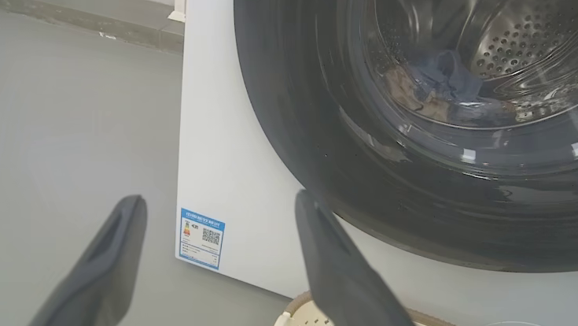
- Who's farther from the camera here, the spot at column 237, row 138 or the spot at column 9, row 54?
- the spot at column 9, row 54
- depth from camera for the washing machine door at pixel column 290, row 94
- 36.5 centimetres
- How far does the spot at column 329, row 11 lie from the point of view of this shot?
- 34.4 centimetres
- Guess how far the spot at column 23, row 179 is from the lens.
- 66.5 centimetres
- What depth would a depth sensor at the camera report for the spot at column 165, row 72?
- 108.3 centimetres
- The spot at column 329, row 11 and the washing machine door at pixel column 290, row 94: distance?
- 8.0 centimetres
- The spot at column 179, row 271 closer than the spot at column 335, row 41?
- no
